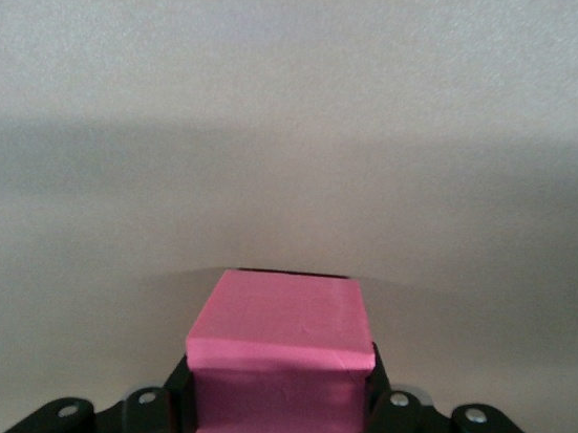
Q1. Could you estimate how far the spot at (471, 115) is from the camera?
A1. 161 millimetres.

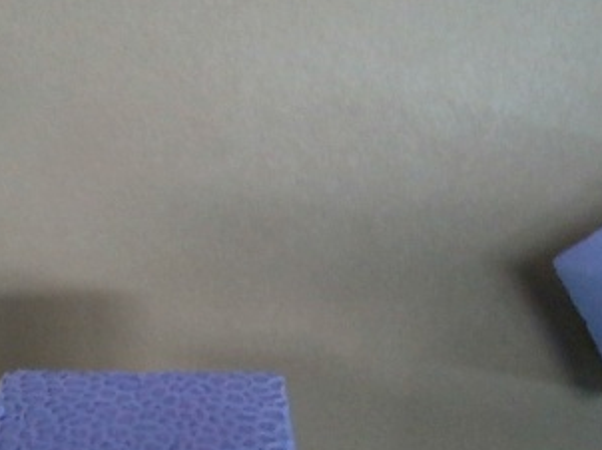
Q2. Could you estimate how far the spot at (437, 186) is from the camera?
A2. 252 millimetres.

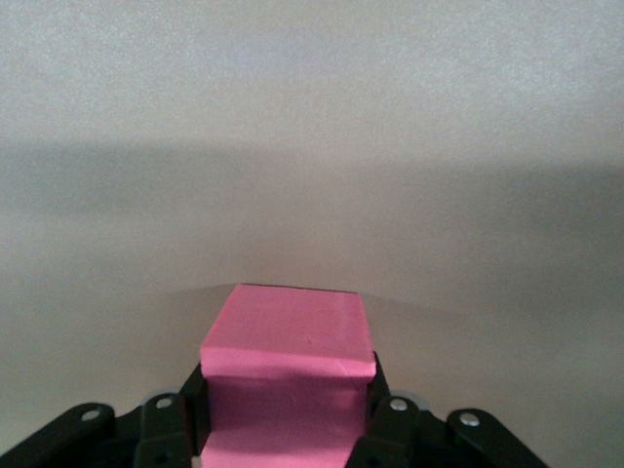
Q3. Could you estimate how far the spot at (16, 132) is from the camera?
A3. 163 millimetres.

